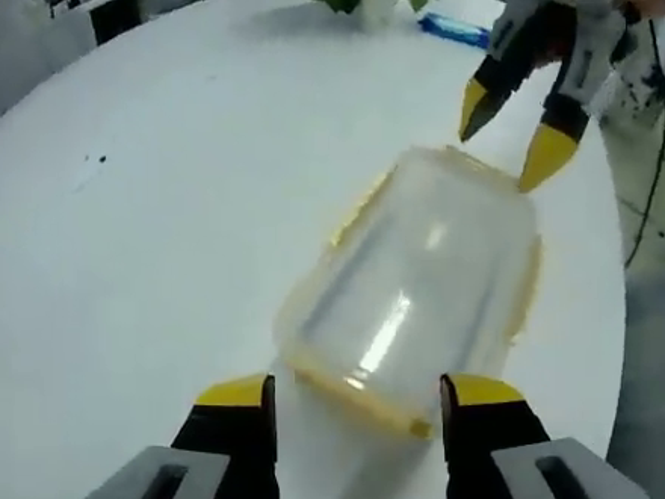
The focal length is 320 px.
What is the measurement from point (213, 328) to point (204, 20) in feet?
2.568

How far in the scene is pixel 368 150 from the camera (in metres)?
0.318

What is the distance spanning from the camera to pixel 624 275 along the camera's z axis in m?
0.240

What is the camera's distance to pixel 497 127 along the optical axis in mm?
364

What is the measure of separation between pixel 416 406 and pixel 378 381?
3.0 cm

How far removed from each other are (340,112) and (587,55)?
0.930ft

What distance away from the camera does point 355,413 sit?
181 millimetres

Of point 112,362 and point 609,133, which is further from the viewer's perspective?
point 609,133

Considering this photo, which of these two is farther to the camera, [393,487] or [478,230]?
[478,230]

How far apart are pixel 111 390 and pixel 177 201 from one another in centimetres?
17.5

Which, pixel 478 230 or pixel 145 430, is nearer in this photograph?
pixel 145 430

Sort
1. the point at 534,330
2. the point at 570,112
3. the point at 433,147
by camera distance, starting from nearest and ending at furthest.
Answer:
1. the point at 570,112
2. the point at 534,330
3. the point at 433,147

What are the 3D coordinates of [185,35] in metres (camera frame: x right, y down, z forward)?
(-0.343, -0.466, 0.544)

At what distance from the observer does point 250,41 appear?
0.497 meters

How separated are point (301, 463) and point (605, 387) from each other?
0.811ft

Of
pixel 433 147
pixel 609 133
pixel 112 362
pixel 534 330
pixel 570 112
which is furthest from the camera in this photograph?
pixel 609 133

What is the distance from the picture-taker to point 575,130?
13.6cm

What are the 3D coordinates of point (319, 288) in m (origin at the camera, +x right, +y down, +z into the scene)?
(-0.009, 0.028, 0.229)

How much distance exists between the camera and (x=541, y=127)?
0.495 feet

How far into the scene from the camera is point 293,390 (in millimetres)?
188

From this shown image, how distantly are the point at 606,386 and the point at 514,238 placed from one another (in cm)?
16.8

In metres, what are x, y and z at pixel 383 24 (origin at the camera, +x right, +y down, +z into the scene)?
(0.094, -0.447, 0.522)

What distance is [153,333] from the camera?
7.92 inches
